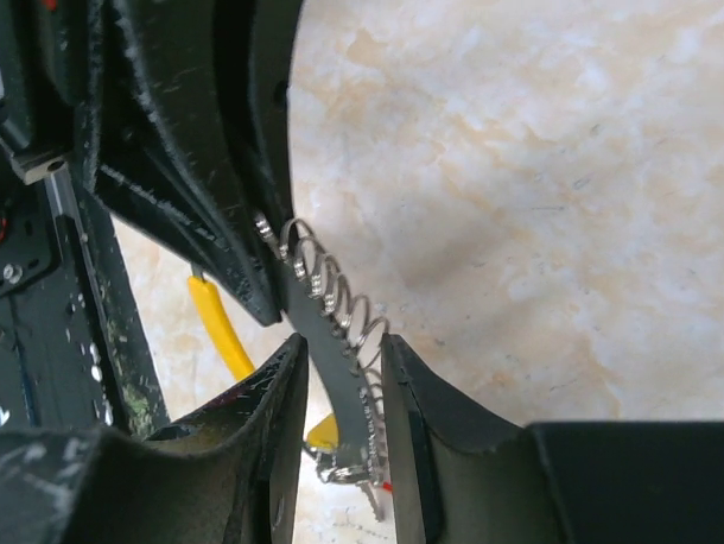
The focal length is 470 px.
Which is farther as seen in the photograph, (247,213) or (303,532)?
(303,532)

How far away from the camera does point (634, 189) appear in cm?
27.7

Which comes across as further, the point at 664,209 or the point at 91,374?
the point at 91,374

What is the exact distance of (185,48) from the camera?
0.11 meters

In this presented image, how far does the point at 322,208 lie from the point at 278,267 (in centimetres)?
17.0

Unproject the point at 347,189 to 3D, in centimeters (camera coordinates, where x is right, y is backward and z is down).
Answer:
(-1.0, -32.6, -5.7)

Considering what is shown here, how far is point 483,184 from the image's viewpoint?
302mm

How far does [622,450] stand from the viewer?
0.04m

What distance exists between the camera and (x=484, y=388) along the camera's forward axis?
0.879 ft

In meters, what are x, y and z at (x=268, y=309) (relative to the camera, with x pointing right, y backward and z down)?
(-0.034, -0.170, 0.014)

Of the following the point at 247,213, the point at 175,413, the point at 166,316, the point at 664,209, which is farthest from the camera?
the point at 166,316

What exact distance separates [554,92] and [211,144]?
0.26 metres

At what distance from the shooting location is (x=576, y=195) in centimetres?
28.5

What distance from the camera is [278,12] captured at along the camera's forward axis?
0.398 ft

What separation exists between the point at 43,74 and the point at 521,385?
0.835ft

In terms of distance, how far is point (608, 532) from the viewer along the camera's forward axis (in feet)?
0.11

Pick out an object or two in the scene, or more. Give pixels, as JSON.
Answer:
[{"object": "keyring", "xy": [336, 302]}]

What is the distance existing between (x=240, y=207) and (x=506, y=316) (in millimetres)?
186
